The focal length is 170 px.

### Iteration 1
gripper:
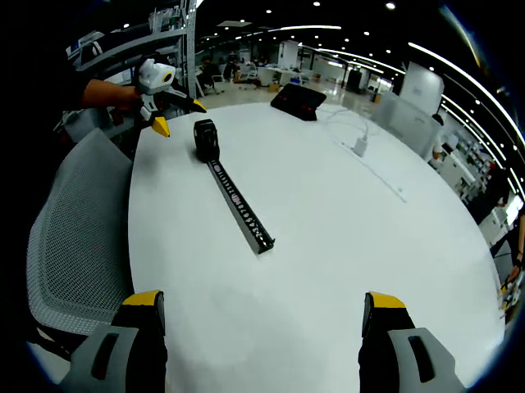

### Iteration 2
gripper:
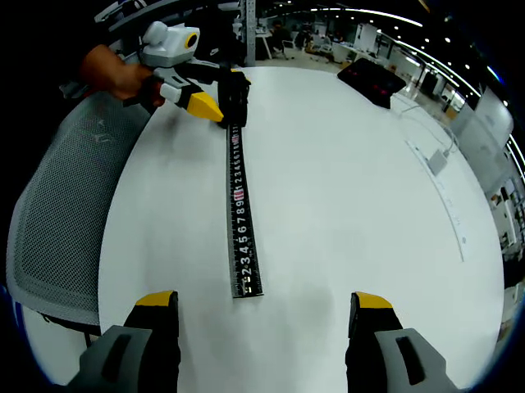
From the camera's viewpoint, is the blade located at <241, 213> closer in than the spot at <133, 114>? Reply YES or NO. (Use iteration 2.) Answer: YES
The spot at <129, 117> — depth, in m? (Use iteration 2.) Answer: around 0.259 metres
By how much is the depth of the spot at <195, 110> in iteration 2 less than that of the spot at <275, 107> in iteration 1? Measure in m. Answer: 0.509 metres
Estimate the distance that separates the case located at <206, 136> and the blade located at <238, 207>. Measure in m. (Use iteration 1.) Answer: around 0.180 metres
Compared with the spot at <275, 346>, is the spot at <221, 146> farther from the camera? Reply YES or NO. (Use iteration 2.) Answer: YES
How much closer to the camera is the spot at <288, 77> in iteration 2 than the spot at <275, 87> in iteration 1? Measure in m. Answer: 3.147 metres
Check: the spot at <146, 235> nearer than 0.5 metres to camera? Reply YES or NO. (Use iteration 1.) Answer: YES
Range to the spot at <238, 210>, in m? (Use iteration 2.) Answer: around 0.167 metres
